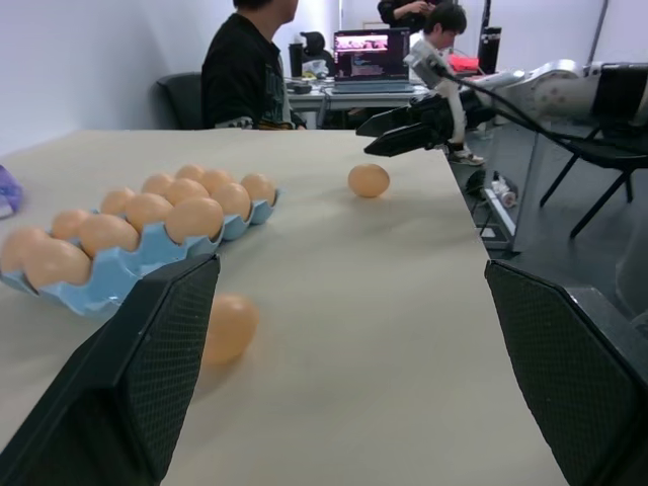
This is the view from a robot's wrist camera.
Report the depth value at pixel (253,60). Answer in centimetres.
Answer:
Pixel (253,60) sits about 105.9 cm away.
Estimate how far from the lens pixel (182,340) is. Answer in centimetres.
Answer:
7.7 cm or so.
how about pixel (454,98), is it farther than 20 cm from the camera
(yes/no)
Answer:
Yes
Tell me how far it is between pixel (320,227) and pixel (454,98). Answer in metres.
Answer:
That's roughly 0.200 m.
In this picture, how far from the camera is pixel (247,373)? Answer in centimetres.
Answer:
Roughly 22.3 cm.
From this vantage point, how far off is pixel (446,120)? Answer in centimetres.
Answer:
Its depth is about 42.6 cm.
